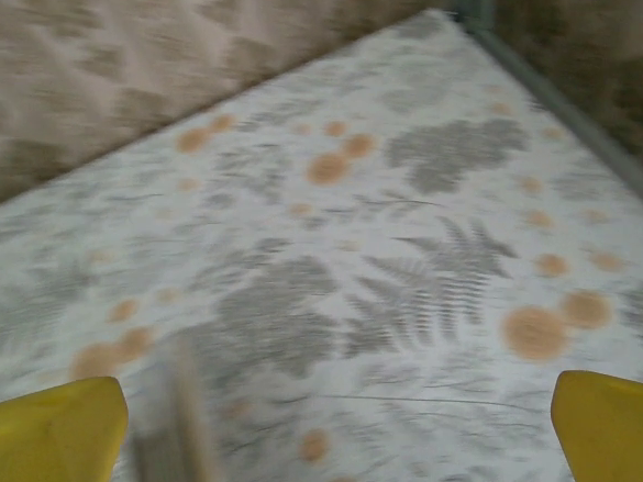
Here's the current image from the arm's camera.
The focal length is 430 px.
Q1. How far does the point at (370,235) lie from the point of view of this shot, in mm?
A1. 379 mm

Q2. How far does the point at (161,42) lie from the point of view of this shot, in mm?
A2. 465 mm

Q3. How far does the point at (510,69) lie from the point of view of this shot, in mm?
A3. 483 mm

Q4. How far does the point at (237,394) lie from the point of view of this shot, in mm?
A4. 337 mm

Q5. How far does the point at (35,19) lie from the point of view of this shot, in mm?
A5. 414 mm

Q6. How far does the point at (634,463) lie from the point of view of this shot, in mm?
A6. 69 mm

